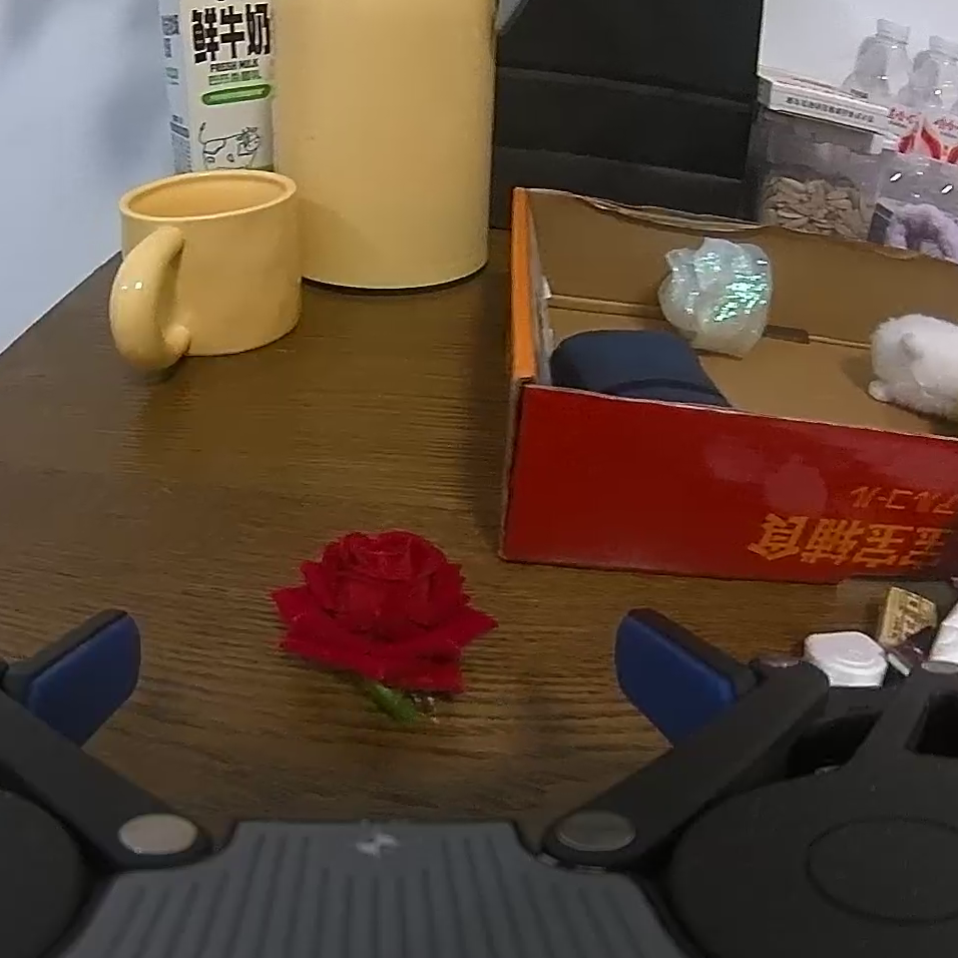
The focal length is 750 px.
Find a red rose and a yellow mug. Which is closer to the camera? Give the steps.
Red rose: pixel (381, 610), depth: about 20.1 cm
Yellow mug: pixel (208, 280), depth: about 36.3 cm
Comparison: 20.1 < 36.3
Closer: red rose
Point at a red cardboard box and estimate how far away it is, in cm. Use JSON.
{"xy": [815, 479], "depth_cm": 21.4}
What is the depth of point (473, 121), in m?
0.426
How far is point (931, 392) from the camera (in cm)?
32.5
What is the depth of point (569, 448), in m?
0.226
